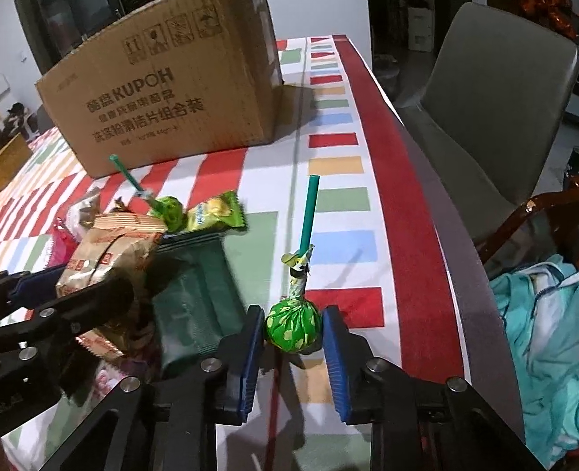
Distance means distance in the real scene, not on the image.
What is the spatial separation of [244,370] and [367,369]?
0.123 ft

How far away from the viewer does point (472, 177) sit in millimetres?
492

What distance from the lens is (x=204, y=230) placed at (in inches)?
6.58

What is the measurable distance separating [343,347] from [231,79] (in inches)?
7.43

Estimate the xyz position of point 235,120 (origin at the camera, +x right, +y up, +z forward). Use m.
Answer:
(-0.044, 0.094, 0.209)

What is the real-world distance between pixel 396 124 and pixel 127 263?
0.234 meters

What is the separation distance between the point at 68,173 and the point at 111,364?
1.176ft

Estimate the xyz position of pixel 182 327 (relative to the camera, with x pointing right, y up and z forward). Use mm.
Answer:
(-52, -44, 119)

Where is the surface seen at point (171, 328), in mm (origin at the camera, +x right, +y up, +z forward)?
(-58, -45, 119)

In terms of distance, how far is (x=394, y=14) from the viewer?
239.0 centimetres

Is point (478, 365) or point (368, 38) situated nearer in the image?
point (478, 365)

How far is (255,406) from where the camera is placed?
107mm

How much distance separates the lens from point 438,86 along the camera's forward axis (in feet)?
1.797

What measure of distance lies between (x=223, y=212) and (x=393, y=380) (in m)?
0.136

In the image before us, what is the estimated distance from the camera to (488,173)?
1.566ft

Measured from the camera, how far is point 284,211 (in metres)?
0.177

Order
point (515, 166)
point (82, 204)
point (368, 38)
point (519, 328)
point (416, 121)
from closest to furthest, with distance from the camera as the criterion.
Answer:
point (82, 204)
point (519, 328)
point (515, 166)
point (416, 121)
point (368, 38)

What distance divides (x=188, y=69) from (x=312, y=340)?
19.7cm

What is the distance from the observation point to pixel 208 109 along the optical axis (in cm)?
19.9

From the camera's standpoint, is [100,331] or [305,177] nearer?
[100,331]

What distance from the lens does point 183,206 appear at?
20.0 centimetres

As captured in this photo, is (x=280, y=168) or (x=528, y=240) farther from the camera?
(x=528, y=240)

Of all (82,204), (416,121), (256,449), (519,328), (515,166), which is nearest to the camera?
(256,449)
